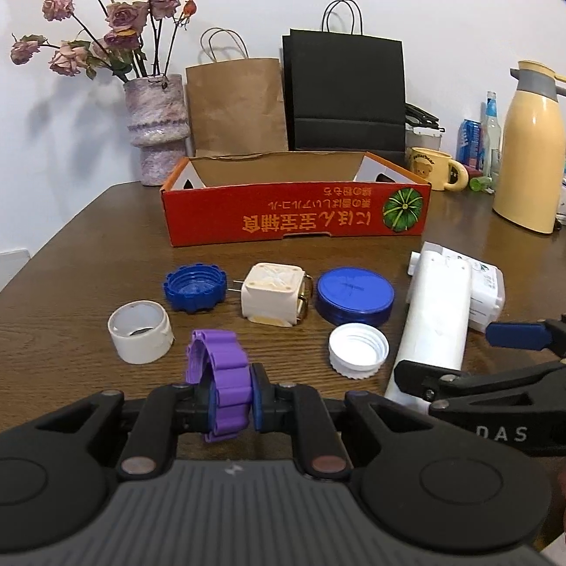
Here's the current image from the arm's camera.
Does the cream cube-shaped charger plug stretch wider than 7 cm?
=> No
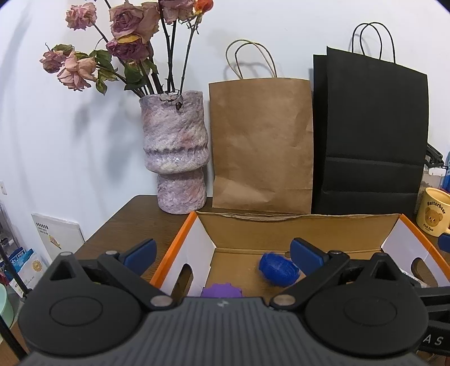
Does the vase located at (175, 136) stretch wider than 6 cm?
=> Yes
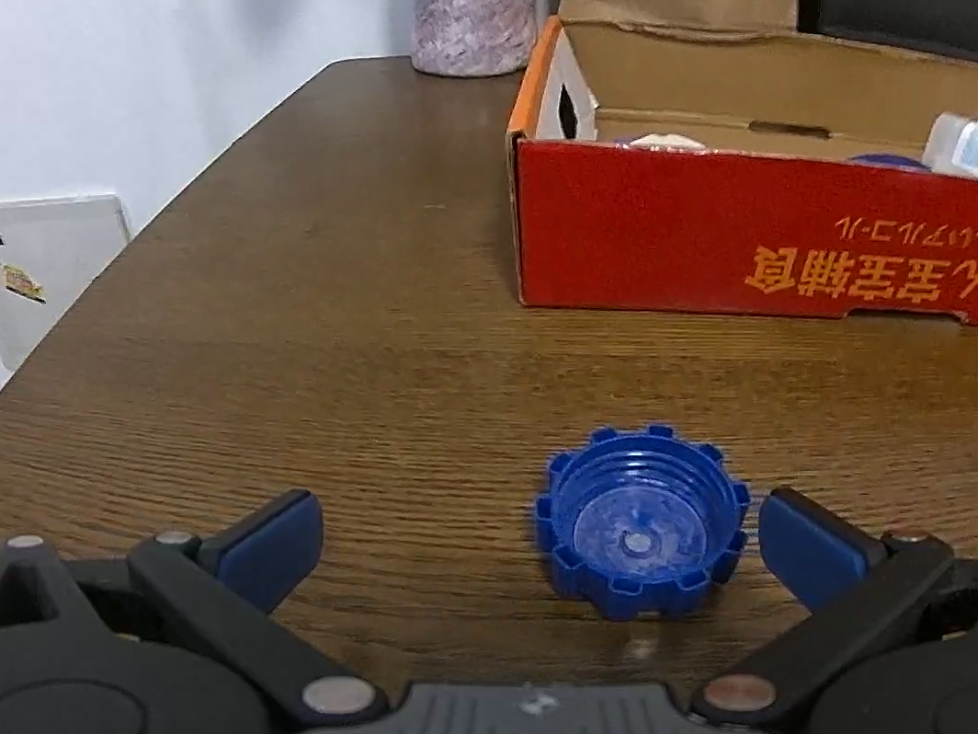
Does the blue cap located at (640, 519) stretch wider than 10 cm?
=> No
